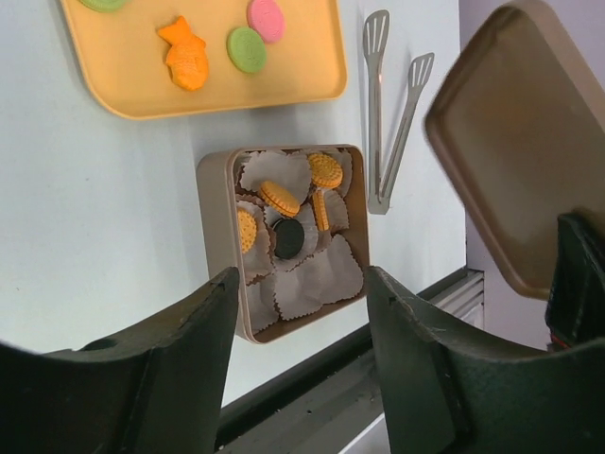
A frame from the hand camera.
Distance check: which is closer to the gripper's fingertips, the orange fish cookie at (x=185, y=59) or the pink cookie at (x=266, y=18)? The orange fish cookie.
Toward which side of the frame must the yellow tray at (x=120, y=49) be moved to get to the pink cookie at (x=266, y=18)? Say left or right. Right.
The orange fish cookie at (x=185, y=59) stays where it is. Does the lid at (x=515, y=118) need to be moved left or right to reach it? Left.
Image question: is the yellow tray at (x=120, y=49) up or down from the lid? Up.
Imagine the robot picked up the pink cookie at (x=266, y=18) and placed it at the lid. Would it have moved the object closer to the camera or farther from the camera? Closer.
